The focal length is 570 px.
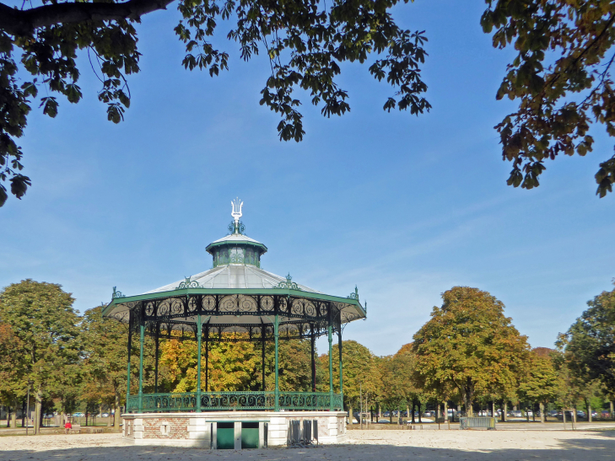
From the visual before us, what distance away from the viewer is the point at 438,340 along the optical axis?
139ft

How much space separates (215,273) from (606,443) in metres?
18.1

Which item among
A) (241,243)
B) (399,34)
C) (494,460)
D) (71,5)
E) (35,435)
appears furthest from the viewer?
(35,435)

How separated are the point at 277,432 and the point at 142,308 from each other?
753cm

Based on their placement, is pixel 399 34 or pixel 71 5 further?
pixel 399 34

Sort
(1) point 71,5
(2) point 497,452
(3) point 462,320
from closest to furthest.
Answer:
(1) point 71,5, (2) point 497,452, (3) point 462,320

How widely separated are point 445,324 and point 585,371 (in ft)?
33.5

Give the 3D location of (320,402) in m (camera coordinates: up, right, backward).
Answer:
(-6.89, 0.54, -22.81)

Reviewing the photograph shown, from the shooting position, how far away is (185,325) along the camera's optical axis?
2901cm

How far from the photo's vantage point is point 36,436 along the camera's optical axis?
33082 mm

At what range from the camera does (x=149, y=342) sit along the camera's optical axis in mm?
46271

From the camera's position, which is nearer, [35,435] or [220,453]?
[220,453]

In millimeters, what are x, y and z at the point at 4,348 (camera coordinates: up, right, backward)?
(-7557, -19378, -36454)

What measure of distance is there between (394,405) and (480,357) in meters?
41.3

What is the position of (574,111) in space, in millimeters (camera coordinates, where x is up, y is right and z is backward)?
(1509, 3392, -7233)

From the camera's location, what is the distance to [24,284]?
138 feet

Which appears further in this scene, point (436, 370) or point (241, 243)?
point (436, 370)

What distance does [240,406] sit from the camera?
22107mm

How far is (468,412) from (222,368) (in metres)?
18.7

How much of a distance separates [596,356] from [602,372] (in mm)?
1004

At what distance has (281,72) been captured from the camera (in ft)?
35.2

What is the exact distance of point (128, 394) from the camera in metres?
22.9

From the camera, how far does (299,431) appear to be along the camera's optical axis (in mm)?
20422
